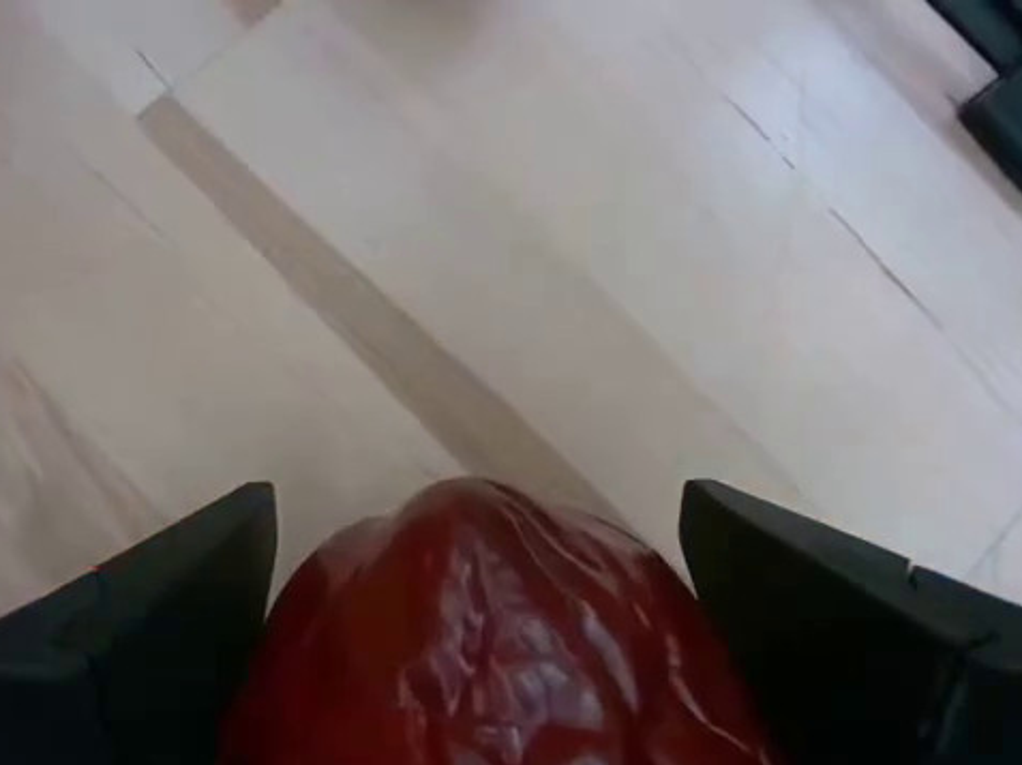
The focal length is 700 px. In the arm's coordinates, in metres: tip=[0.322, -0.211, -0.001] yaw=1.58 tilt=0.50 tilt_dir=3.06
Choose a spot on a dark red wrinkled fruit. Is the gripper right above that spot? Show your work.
Dark red wrinkled fruit: pixel (496, 633)
Going straight down, the gripper lands at: (488, 513)
Gap right in the picture ≈ -0.004 m
Gap up in the picture ≈ -0.011 m
Picture right, in the arm's axes = (cos(yaw), sin(yaw)) = (cos(1.58), sin(1.58)) = (-0.009, 1.000)
Picture up, in the arm's axes = (-sin(yaw), cos(yaw)) = (-1.000, -0.009)
Move = gap right × picture right + gap up × picture up = -0.004 × (-0.009, 1.000) + (-0.011) × (-1.000, -0.009) = (0.011, -0.004) m
Target = tip + move = (0.322, -0.211) + (0.011, -0.004) = (0.333, -0.215) m
Distance to move = √(0.011² + (-0.004)²) = 0.012 m
Lined up (within 0.02 m)? 0.012 < 0.02, so yes
